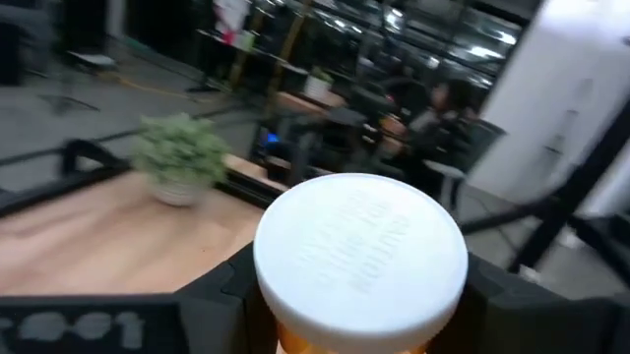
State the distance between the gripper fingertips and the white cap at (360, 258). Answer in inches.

Around 1.7 in, I'd say.

